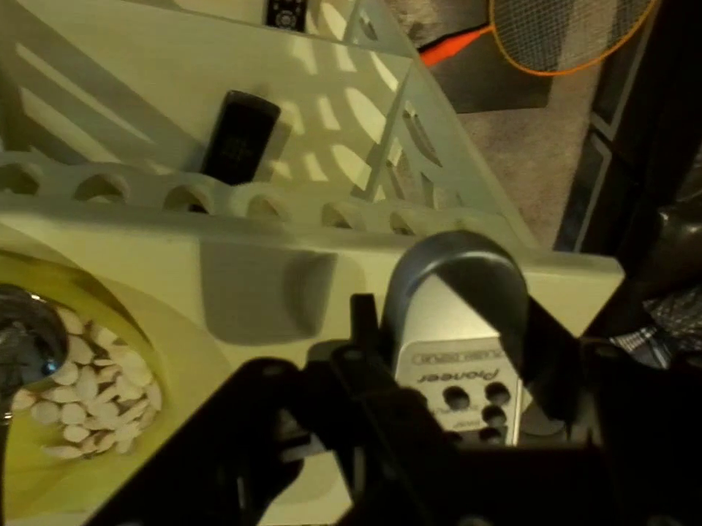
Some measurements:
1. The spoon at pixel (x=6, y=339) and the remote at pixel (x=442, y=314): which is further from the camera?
As for the spoon at pixel (x=6, y=339) and the remote at pixel (x=442, y=314), the farther away is the spoon.
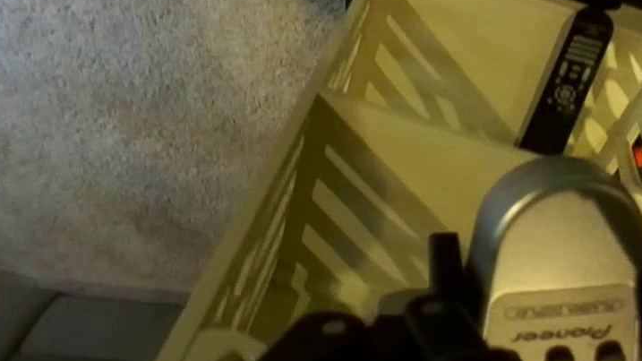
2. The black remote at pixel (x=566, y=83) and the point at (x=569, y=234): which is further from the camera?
As for the black remote at pixel (x=566, y=83) and the point at (x=569, y=234), the farther away is the black remote at pixel (x=566, y=83).
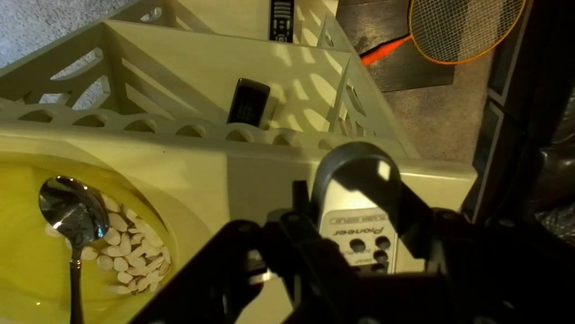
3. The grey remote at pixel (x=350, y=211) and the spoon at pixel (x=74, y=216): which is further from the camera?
As for the grey remote at pixel (x=350, y=211) and the spoon at pixel (x=74, y=216), the farther away is the spoon.
